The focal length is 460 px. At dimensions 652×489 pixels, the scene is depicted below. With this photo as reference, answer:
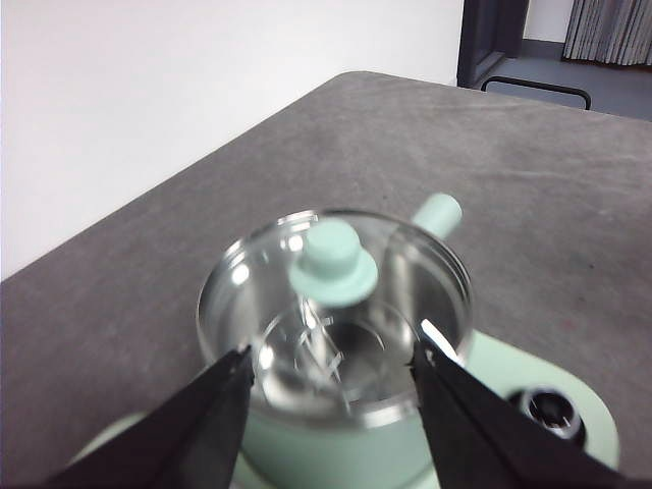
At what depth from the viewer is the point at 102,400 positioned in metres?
0.388

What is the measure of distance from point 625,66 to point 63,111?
3.427 meters

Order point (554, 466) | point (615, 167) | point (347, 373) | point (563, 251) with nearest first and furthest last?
point (554, 466) < point (347, 373) < point (563, 251) < point (615, 167)

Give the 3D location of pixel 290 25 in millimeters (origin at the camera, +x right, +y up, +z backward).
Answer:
(-71, 364, -771)

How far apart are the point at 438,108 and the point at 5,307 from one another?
668 millimetres

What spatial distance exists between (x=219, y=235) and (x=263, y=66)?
1.117 ft

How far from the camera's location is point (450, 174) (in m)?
0.627

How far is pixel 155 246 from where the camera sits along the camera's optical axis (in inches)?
21.36

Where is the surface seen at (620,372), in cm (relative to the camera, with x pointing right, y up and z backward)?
(23.7, -10.5, -38.4)

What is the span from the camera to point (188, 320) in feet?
1.481

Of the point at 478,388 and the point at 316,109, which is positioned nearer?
the point at 478,388

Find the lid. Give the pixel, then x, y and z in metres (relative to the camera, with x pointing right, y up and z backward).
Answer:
[332,267], at (-0.001, -0.012, -0.241)

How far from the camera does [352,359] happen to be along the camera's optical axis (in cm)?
30.6

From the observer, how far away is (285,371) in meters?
0.296

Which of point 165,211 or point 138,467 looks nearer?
point 138,467

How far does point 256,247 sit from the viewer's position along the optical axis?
30.0cm

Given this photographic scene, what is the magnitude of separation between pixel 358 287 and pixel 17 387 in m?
0.342

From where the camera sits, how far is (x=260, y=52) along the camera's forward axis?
2.406 ft
